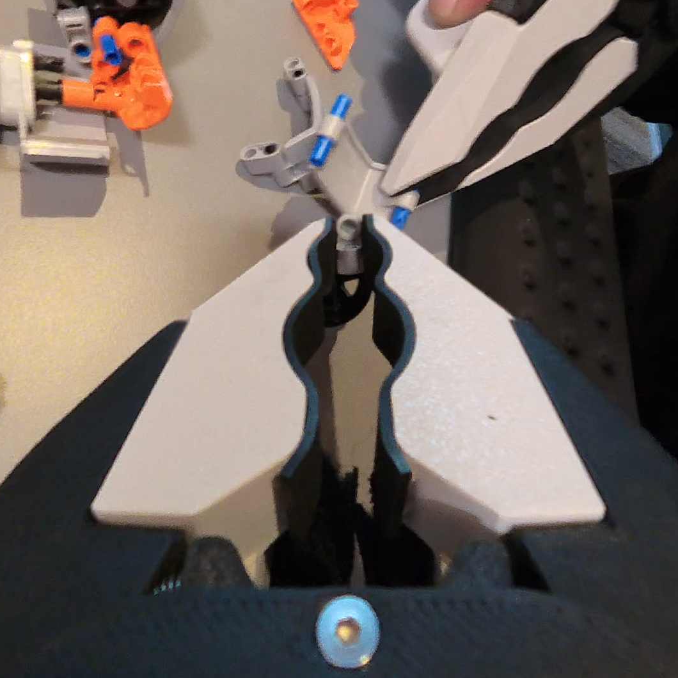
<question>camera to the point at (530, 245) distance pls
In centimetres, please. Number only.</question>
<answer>21.8</answer>
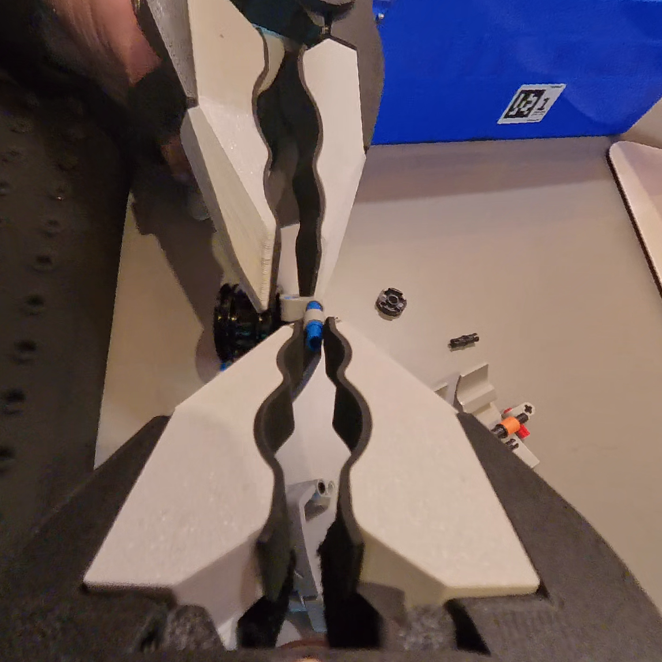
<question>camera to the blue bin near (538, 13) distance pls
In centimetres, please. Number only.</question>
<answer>28.1</answer>
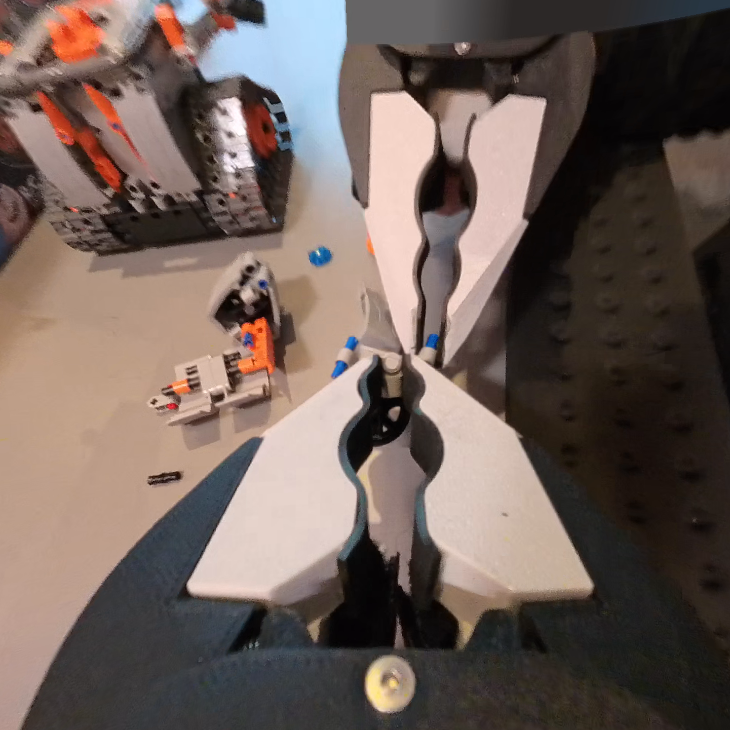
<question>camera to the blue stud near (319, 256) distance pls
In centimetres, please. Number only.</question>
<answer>29.1</answer>
